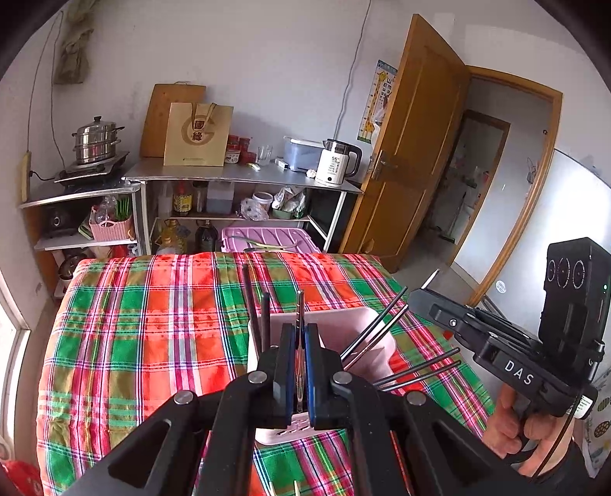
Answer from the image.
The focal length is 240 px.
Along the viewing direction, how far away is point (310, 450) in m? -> 0.21 m.
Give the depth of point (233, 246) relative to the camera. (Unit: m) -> 1.25 m.
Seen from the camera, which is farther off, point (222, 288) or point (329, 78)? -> Point (329, 78).
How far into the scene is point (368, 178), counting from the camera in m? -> 1.29 m.
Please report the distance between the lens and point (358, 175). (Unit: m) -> 1.42 m.
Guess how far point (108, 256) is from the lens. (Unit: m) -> 1.06 m.
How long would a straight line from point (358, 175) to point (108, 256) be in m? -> 1.61 m.
